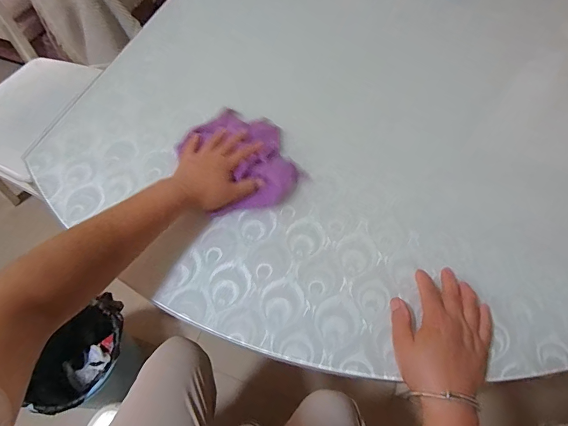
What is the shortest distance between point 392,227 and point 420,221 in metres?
0.042

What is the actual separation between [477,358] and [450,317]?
47 millimetres

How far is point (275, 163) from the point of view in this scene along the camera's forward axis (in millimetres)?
550

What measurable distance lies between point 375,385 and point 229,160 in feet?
2.548

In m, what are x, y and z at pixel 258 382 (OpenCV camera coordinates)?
(-0.072, 0.473, 1.046)

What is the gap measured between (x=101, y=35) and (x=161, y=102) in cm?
116.9

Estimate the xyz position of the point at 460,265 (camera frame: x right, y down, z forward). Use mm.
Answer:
(225, 68, 487)

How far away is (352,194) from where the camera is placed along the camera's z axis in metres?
0.545

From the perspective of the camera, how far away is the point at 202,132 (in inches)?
22.99

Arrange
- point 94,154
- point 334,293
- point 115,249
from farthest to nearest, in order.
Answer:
point 94,154, point 334,293, point 115,249

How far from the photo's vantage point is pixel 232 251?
0.489 m

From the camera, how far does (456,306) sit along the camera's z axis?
0.423 m

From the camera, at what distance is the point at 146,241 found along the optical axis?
0.435 meters

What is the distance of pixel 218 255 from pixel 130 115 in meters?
0.300

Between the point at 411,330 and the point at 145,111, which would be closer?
the point at 411,330

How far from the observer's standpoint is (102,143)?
587 mm

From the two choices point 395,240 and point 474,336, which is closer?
point 474,336

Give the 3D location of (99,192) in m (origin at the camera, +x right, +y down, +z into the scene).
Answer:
(-0.265, -0.029, 0.542)

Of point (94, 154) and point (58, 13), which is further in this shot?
point (58, 13)

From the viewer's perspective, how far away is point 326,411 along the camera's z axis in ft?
2.043

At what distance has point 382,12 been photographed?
0.904 metres

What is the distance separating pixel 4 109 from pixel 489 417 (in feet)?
5.876

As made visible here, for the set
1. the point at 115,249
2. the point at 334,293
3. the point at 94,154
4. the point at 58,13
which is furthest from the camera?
the point at 58,13
